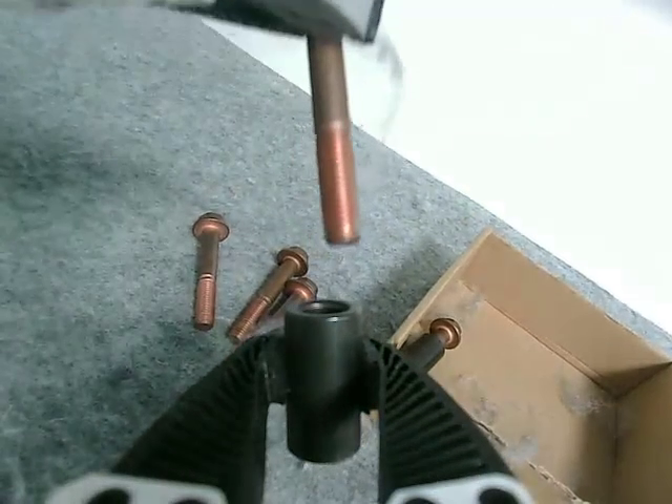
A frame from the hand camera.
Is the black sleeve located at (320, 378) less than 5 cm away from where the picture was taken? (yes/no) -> No
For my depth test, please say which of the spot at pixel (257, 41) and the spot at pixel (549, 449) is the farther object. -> The spot at pixel (257, 41)
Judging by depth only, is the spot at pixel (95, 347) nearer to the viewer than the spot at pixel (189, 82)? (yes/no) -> Yes
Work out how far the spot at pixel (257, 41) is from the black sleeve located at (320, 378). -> 50.3 cm
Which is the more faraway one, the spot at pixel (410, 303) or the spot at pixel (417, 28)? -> The spot at pixel (417, 28)
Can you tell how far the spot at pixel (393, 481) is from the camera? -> 8.0 cm
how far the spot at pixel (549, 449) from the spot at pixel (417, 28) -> 37.1 cm
